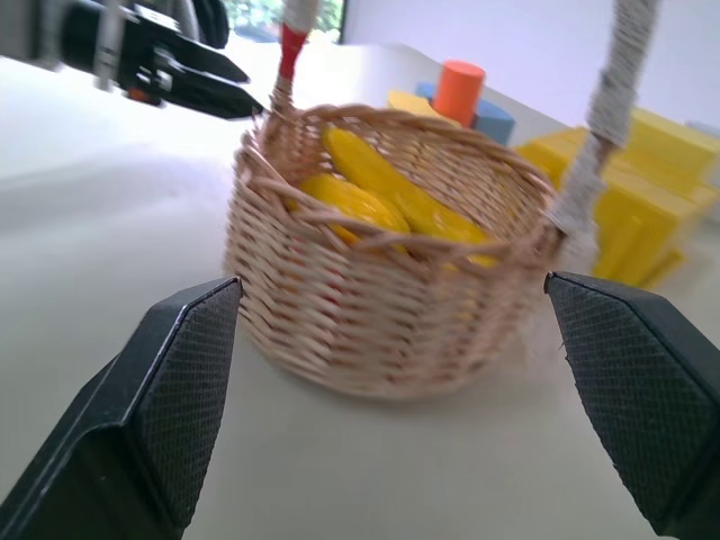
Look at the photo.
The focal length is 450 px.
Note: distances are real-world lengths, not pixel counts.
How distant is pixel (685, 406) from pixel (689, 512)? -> 15 millimeters
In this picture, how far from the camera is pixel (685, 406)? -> 61 millimeters
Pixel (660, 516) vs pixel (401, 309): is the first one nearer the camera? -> Yes
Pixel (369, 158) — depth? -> 328 millimeters
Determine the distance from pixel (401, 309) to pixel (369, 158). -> 164 millimeters
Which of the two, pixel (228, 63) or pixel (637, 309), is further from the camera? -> Pixel (228, 63)
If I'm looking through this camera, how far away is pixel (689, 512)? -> 62 millimeters
